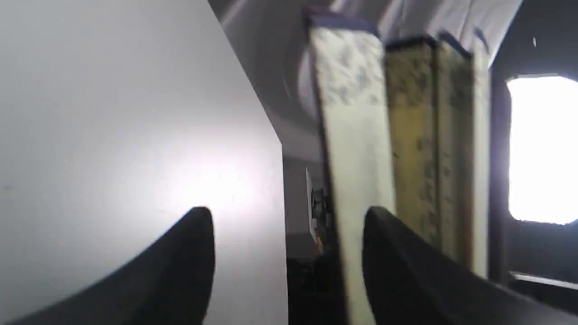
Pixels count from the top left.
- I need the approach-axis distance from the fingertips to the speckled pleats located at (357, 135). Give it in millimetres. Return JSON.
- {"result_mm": 26}
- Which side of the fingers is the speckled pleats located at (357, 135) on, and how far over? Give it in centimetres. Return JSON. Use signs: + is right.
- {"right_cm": 2.4}
